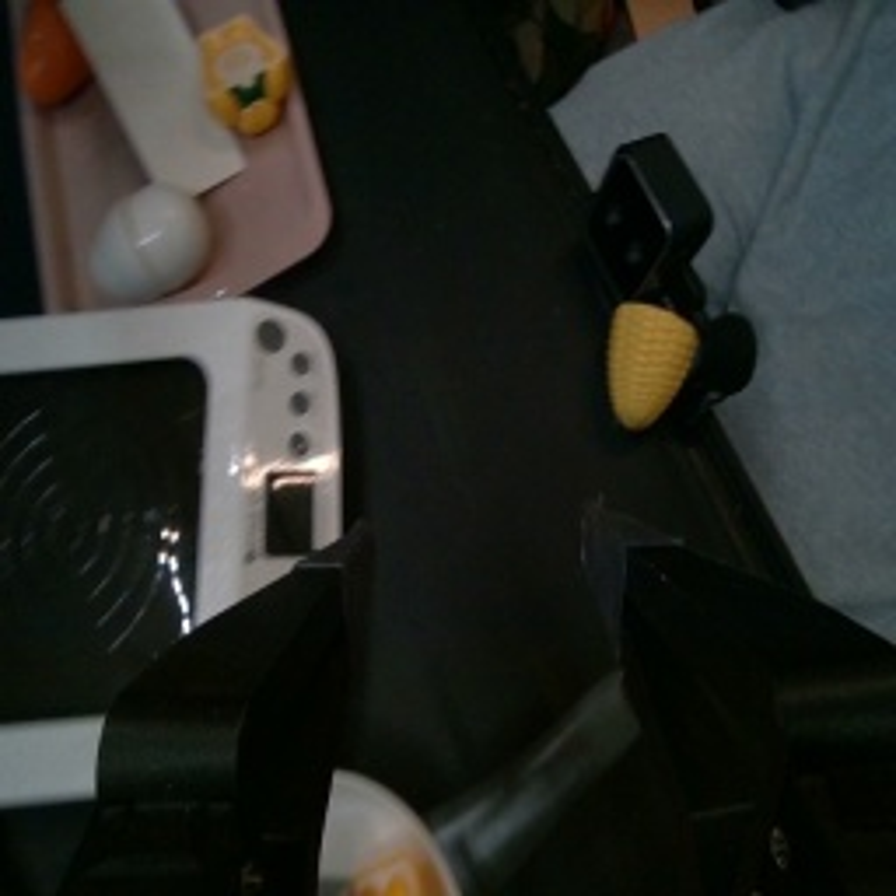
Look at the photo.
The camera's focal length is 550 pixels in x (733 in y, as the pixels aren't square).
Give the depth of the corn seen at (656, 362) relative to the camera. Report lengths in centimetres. Estimated at 24.1 cm.
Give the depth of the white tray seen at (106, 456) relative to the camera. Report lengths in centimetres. Estimated at 23.8 cm.
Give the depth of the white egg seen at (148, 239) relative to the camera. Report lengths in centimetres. Estimated at 26.6 cm.
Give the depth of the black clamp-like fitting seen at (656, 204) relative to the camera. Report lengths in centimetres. Estimated at 24.1 cm.
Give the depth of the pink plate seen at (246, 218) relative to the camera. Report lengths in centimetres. Estimated at 29.8 cm.
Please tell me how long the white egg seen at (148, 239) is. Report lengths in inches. I'd put the white egg seen at (148, 239) at 2.4 in.
